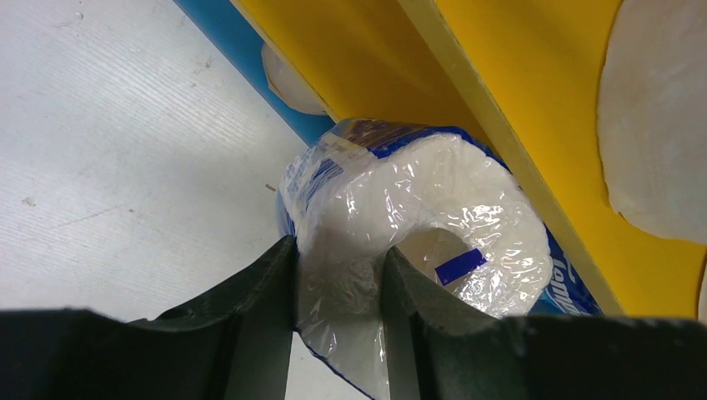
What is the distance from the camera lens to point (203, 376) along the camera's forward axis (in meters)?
0.056

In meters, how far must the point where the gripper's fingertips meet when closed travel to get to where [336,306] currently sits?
0.029

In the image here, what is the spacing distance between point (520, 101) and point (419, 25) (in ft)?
0.124

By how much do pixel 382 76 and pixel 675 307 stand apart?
193 millimetres

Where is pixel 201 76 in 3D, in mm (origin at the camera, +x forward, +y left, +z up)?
(319, 134, 114)

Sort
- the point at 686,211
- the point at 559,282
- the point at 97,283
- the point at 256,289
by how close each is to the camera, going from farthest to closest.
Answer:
the point at 97,283, the point at 559,282, the point at 686,211, the point at 256,289

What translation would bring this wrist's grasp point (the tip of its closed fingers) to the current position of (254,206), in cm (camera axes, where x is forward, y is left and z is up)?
(20.6, 9.0, 1.5)

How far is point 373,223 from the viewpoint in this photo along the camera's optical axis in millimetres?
125

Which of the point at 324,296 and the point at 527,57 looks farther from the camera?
the point at 324,296

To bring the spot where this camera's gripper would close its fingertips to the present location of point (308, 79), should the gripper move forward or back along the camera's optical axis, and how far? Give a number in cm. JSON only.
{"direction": "forward", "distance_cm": 6.4}

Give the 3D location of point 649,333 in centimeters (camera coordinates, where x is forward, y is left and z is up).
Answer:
(3.2, -2.7, -1.2)

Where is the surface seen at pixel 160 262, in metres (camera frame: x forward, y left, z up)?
(0.331, 0.177, -0.054)

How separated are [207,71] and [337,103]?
0.540 ft

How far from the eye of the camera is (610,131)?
11.7 cm

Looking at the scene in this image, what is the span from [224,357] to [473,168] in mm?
107

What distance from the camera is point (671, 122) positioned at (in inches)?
3.98

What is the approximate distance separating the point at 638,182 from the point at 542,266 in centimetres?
4.6

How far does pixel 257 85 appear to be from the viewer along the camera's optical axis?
12.98 inches

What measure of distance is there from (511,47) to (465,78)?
15 millimetres

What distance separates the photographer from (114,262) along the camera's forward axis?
31.7 cm

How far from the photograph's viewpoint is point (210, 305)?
7.9 cm

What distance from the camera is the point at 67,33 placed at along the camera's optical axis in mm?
280

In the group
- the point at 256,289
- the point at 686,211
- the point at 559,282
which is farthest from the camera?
the point at 559,282

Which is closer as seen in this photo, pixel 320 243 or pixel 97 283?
pixel 320 243

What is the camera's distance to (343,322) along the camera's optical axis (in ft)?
0.422

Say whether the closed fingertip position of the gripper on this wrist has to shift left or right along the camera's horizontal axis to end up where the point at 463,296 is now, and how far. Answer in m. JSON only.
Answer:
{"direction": "right", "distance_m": 0.048}

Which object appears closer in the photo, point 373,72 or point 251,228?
point 373,72
